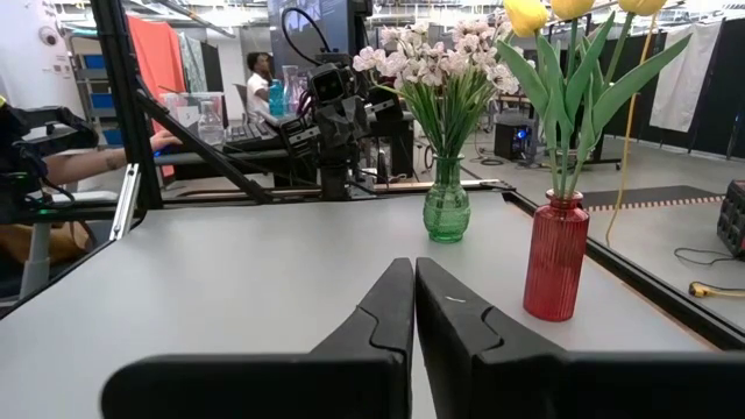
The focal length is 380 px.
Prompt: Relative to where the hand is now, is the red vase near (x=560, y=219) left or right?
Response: right

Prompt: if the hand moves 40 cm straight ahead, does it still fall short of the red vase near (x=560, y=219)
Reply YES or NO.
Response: NO

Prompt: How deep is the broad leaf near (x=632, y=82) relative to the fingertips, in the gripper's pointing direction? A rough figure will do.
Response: 21 cm

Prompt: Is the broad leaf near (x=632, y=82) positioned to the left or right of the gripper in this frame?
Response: right

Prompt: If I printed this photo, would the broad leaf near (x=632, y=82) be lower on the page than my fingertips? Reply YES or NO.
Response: NO

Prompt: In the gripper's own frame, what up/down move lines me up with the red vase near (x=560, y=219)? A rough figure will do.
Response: down by 8 cm

